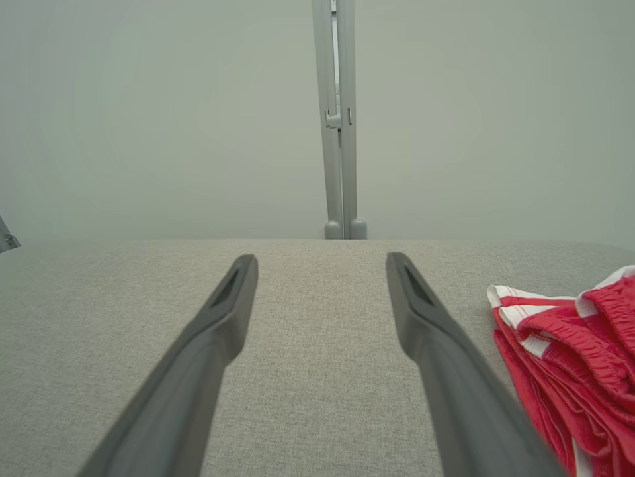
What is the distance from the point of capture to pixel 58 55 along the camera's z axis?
2.151 ft

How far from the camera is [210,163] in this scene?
0.746m

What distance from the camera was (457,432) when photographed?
60mm

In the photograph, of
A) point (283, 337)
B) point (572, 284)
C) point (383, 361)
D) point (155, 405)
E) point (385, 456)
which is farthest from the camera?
point (572, 284)

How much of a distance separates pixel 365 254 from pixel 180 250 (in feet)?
0.871

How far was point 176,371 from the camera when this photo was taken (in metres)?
0.067

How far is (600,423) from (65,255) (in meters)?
0.636

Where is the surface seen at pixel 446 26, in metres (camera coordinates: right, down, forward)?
(0.233, -0.382, 0.582)

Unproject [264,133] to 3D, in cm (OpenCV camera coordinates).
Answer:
(-11.5, -22.6, 70.2)

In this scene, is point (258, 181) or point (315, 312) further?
point (258, 181)

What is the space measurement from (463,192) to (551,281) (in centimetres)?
41.1

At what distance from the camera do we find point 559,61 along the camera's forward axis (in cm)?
58.7

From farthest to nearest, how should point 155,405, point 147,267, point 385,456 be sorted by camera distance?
point 147,267 → point 385,456 → point 155,405

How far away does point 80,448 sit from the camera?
0.221m

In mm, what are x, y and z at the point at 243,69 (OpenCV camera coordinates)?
(-147, -339, 645)

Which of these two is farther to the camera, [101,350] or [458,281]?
[458,281]

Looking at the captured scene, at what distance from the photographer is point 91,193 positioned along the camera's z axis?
81.1 centimetres

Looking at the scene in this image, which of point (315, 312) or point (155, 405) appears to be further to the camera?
point (315, 312)

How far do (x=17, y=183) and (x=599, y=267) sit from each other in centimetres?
121.0

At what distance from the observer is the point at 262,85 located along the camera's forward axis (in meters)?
0.657

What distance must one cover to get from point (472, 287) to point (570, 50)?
54.1 centimetres

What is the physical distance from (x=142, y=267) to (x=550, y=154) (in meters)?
0.776

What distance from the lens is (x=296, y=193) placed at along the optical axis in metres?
0.763
